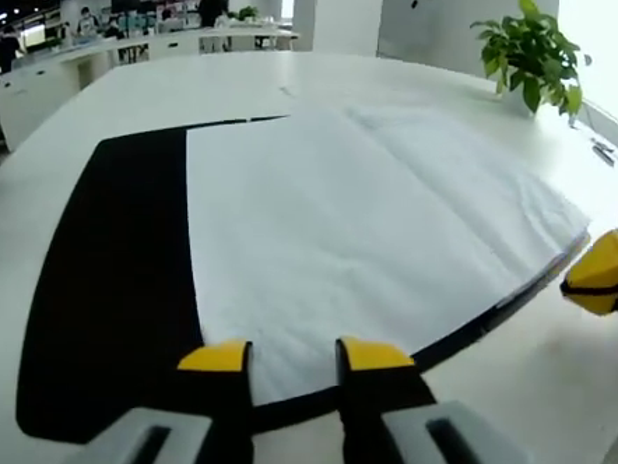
[request] Looking at this photo, would you say the spot at <276, 179> is nearer to the camera than the spot at <334, 287>? Return JSON.
[reply] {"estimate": false}
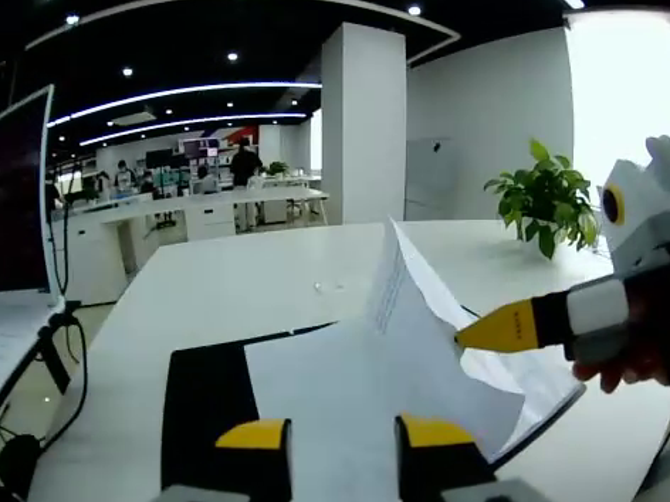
[request] Looking at this photo, would you say the spot at <223, 116> is nearer to the camera than the spot at <541, 77>? Return JSON.
[reply] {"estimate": false}
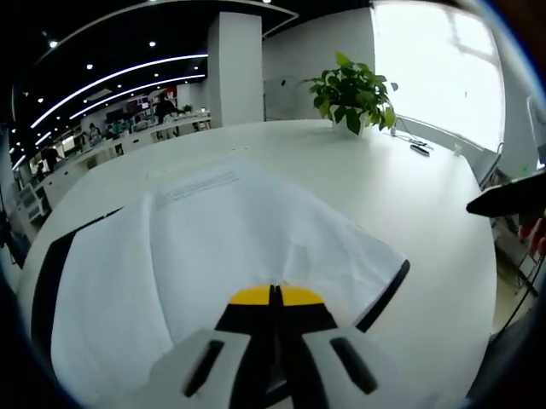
[request] Looking at this photo, would you say the spot at <229, 79> is nearer to the camera than the spot at <276, 251>? Return JSON.
[reply] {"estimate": false}
